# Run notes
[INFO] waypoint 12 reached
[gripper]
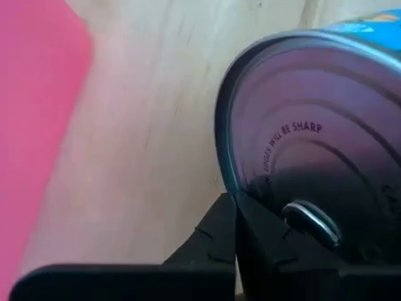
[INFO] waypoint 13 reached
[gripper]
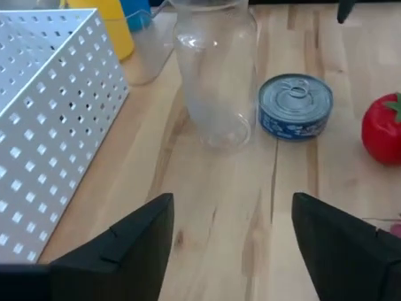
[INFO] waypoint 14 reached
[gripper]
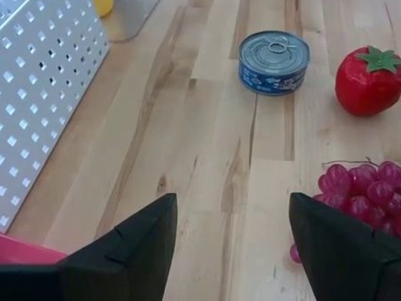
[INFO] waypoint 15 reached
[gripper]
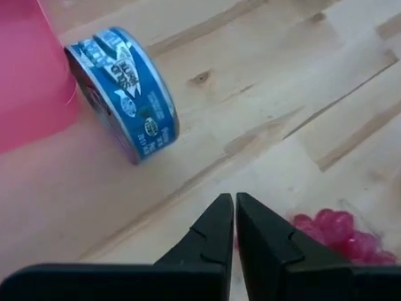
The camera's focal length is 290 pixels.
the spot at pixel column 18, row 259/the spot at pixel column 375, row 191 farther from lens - The spot at pixel column 375, row 191.
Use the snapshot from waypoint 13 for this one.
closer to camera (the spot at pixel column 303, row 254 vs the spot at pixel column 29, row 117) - The spot at pixel column 303, row 254.
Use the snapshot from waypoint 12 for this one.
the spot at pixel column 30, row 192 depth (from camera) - 12.9 centimetres.
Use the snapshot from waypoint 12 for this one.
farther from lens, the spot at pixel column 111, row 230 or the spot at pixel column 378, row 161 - The spot at pixel column 111, row 230.
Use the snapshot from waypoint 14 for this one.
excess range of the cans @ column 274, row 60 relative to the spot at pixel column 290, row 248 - 8.6 centimetres.
